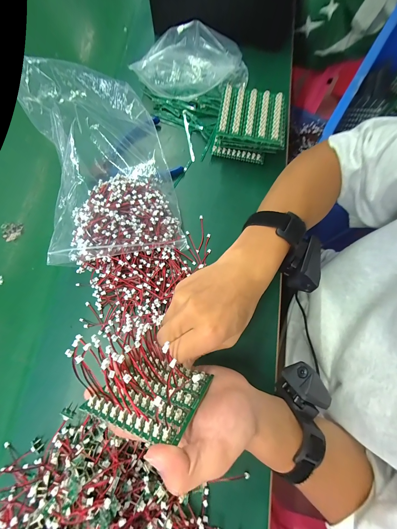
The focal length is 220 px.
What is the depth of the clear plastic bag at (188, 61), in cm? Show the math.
Opposite edges: (128, 67), (246, 66)
Physical span ≈ 18.3 cm
Span in the image = √((246 - 128)² + (67 - 66)²) = 118 px
Distance = focal length · physical span / span in the image = 220 · 18.3 / 118 = 34.1 cm
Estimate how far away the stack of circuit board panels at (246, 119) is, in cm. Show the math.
Opposite edges: (217, 119), (286, 119)
Physical span ≈ 10.1 cm
Span in the image = 286 - 217 = 69 px
Distance = focal length · physical span / span in the image = 220 · 10.1 / 69 = 32.2 cm
